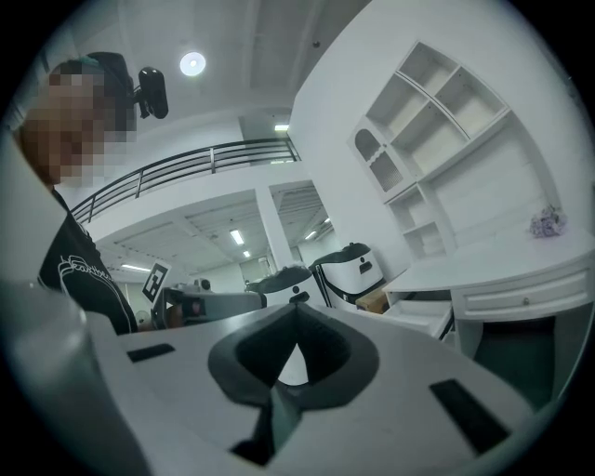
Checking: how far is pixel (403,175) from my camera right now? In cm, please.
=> 72.6 cm, roughly.
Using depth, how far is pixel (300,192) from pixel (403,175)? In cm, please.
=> approx 245.4 cm
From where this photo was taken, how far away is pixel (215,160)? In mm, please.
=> 2191 mm from the camera.
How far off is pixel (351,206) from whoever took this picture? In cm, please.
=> Maybe 165.3 cm.
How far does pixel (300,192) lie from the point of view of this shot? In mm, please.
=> I'd say 3034 mm.
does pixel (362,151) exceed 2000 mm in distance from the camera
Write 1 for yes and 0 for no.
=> 0
